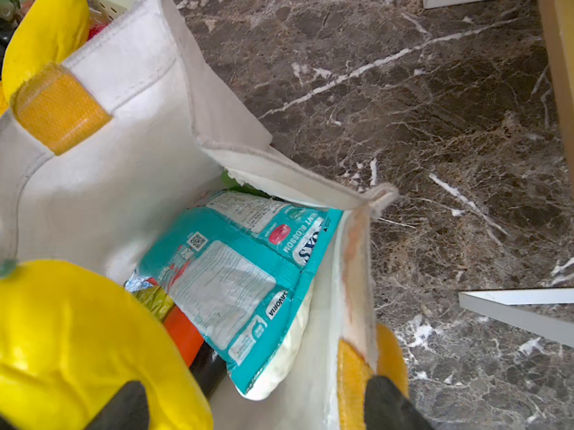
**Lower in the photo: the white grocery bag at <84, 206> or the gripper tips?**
the gripper tips

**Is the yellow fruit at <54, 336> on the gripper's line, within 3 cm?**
no

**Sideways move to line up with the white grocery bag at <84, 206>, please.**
left by 10.8 cm

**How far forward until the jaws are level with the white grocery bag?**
around 13.0 cm

